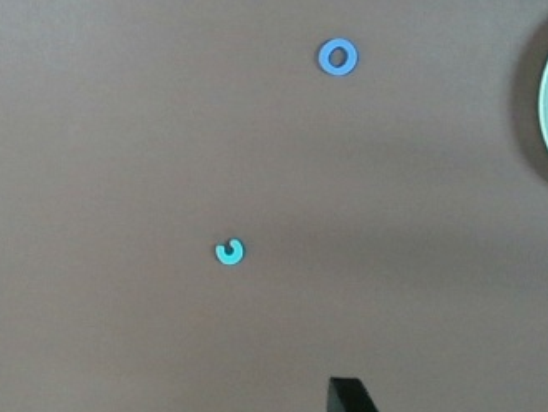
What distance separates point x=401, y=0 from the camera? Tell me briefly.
It's 58.6cm away.
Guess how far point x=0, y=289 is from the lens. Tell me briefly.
It's 59.7cm away.
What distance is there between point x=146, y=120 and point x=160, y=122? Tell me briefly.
Close to 1.2cm.
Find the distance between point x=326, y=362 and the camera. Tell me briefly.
Roughly 65.2cm from the viewpoint.
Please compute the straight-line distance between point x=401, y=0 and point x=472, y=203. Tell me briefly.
About 20.0cm apart.
